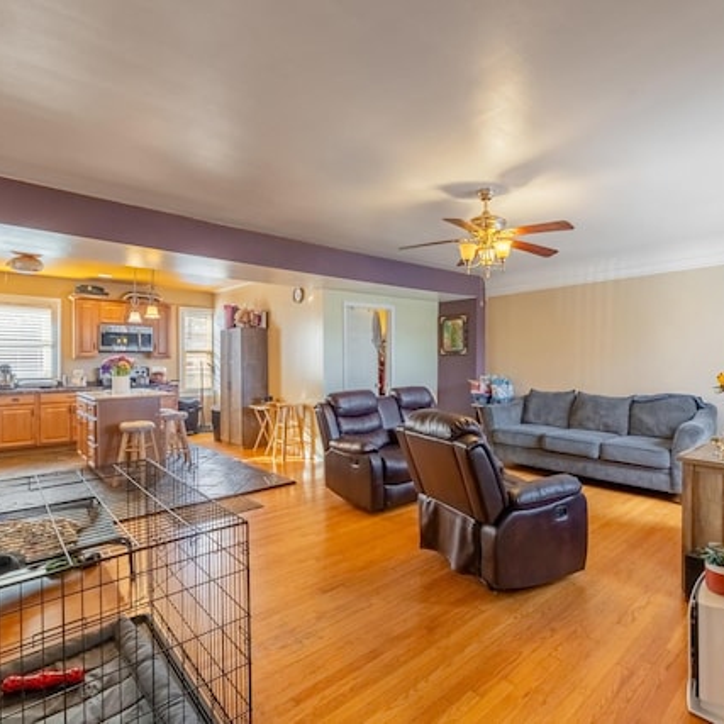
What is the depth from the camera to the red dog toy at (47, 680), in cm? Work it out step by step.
Edge pixels: (0, 687), (85, 674)
Physical size parallel to the image plane ≈ 31.3 cm
Size in the image = sqrt((85 - 0)^2 + (687 - 674)^2) = 86 px
Focal length ≈ 460 px
Distance from the camera = focal length * physical size / size in the image = 460 * 31.3 / 86 = 167.4 cm
